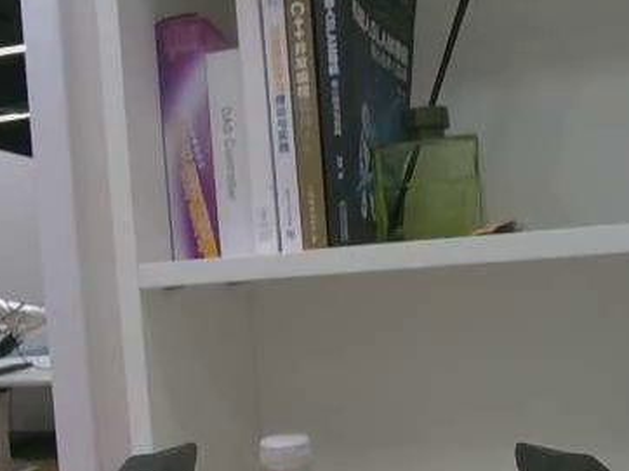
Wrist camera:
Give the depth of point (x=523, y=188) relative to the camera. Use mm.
679 millimetres

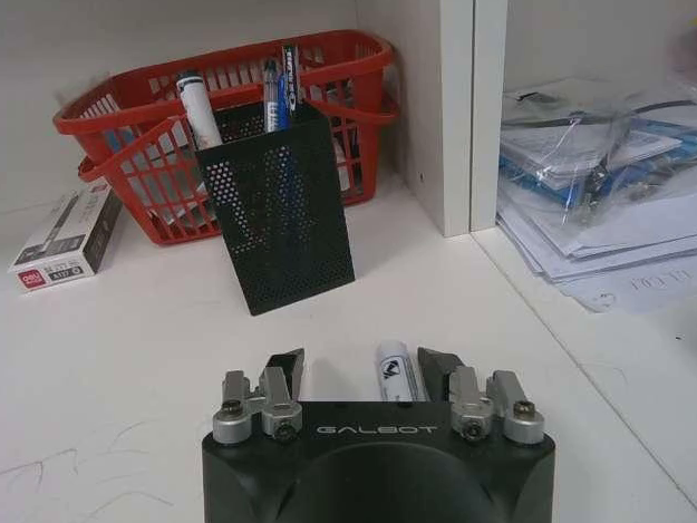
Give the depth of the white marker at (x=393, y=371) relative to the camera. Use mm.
207 millimetres

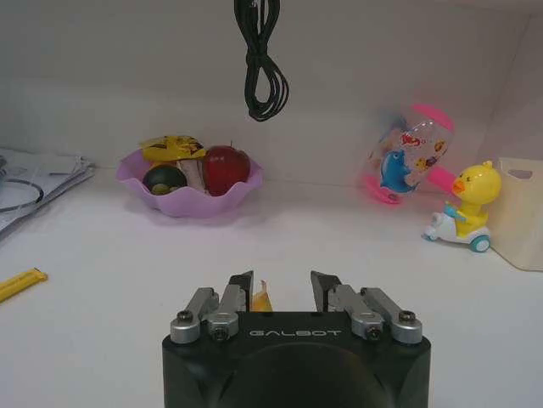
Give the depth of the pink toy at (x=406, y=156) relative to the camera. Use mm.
538 millimetres

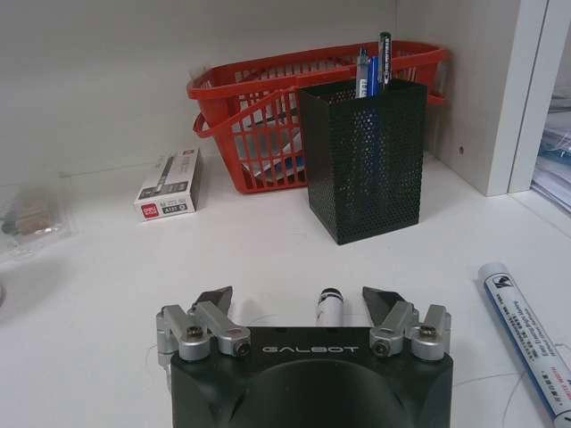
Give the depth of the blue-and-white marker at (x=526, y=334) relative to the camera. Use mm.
168 millimetres

